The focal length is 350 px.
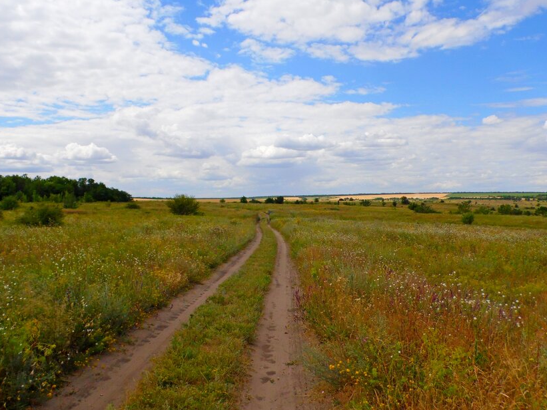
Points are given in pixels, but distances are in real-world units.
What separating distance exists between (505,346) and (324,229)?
22775 mm

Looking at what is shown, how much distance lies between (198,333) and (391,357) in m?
4.00

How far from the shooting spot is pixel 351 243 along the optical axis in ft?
60.0

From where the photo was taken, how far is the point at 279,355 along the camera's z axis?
6727mm

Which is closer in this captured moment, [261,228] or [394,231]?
[394,231]

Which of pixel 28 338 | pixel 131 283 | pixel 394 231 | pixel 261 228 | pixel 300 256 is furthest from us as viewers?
pixel 261 228

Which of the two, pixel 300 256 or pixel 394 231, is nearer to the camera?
pixel 300 256

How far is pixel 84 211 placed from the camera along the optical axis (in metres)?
53.7

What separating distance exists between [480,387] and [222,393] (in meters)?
3.36

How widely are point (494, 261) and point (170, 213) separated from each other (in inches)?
2030

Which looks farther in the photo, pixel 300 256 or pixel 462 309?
pixel 300 256

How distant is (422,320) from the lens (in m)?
5.94

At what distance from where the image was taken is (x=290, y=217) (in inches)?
2244

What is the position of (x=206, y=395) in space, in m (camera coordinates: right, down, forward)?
(-0.93, 2.68, 4.99)

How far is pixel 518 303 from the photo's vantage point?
7.78 m

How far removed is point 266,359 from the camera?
21.5 feet

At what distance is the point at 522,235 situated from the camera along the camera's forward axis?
25.1 meters

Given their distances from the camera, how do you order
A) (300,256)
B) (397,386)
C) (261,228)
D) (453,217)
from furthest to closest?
(453,217), (261,228), (300,256), (397,386)

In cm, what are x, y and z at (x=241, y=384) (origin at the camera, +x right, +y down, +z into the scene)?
(-50, 282, 557)

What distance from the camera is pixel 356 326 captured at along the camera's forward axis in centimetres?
644

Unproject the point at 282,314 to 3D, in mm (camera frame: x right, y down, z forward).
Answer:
(225, 2882, 9257)

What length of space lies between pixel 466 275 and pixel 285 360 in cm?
821

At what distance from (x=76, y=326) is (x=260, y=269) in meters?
8.80
